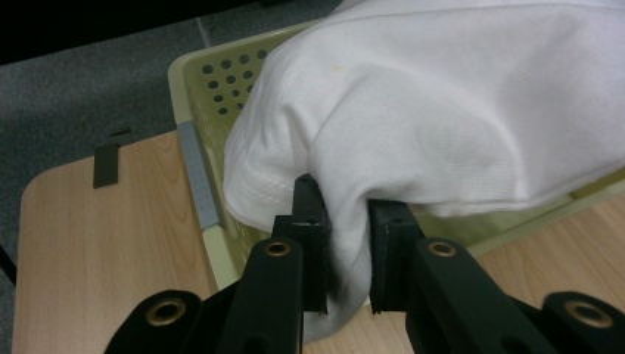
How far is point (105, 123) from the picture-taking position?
113.7 centimetres

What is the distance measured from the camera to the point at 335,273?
84 millimetres

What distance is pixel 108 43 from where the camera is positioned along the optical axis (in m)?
1.357

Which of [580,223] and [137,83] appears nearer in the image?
[580,223]

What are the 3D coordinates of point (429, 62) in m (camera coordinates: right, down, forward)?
(0.035, -0.034, 0.095)

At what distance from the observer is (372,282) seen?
8.2 cm

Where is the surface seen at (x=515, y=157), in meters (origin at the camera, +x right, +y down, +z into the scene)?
(0.056, -0.005, 0.088)

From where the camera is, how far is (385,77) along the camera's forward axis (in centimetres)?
9.4

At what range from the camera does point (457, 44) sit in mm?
94

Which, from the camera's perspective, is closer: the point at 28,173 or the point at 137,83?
the point at 28,173

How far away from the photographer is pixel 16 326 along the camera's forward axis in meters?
0.227

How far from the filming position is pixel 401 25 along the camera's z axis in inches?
3.84

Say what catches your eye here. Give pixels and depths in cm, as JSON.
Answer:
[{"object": "cloth", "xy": [442, 95], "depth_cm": 9.2}, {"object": "basket", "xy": [221, 89], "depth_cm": 27.3}]

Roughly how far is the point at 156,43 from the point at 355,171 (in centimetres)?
154.0

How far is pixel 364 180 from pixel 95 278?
0.251 metres

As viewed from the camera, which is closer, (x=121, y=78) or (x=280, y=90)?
(x=280, y=90)

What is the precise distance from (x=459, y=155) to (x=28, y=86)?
1.658 meters

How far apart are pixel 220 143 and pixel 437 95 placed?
0.774ft
